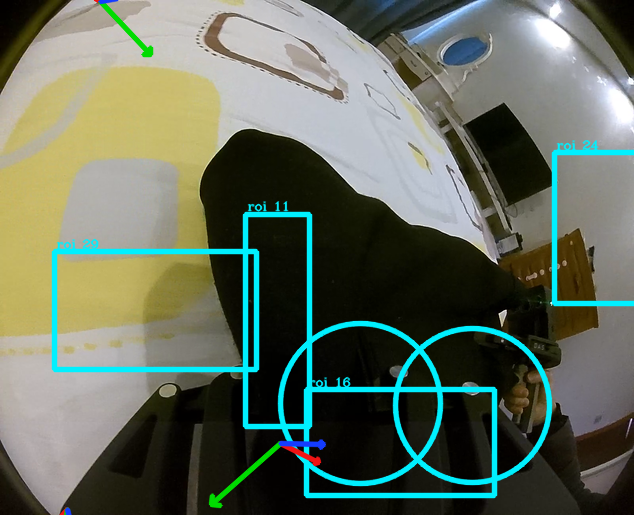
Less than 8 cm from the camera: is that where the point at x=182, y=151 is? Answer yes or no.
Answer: no
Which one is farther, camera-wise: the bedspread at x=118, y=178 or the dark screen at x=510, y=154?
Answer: the dark screen
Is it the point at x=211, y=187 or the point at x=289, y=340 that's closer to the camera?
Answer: the point at x=289, y=340
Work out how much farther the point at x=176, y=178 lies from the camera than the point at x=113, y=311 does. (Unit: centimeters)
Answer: 3.8 cm
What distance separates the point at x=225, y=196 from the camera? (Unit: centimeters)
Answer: 11.1 cm
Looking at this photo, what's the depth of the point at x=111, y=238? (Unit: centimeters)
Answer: 8.5 cm
